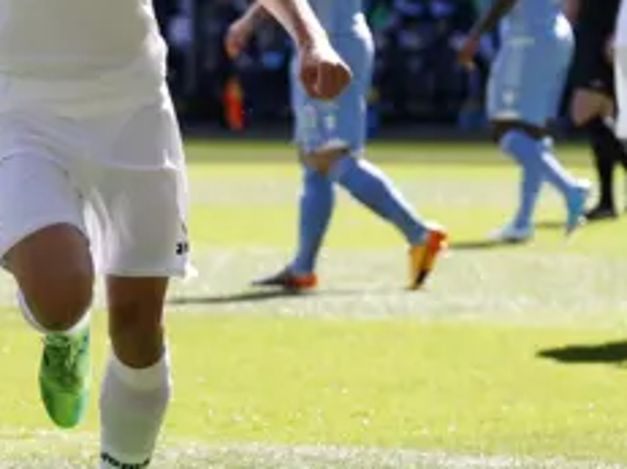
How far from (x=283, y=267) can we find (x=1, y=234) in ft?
37.7

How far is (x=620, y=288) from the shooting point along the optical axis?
60.9 ft

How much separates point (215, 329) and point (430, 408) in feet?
11.8

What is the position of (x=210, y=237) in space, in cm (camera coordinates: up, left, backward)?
(-2, 73, -2317)

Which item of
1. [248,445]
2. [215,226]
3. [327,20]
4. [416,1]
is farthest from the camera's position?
[416,1]

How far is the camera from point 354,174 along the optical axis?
18.2 metres

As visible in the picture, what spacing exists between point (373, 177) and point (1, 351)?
371cm

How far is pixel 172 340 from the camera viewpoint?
15733 mm

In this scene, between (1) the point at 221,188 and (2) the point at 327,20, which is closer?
(2) the point at 327,20

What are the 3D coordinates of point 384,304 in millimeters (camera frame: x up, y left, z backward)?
(-378, -377, -17611)

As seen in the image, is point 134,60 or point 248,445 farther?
point 248,445

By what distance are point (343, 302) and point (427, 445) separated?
6231 millimetres

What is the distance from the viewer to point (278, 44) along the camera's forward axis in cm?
4203

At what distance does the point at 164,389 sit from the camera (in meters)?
9.08

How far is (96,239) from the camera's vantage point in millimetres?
9360

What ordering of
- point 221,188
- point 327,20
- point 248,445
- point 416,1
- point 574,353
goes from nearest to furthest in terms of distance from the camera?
point 248,445 < point 574,353 < point 327,20 < point 221,188 < point 416,1

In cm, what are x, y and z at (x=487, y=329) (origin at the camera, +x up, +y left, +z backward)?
(-47, -85, -1619)

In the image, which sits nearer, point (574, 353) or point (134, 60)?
point (134, 60)

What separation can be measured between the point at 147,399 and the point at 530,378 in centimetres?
504

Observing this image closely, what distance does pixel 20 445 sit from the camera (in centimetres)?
1155

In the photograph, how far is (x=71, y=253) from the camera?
8733 millimetres

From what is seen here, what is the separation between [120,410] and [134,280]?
363 mm

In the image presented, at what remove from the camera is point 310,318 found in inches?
663
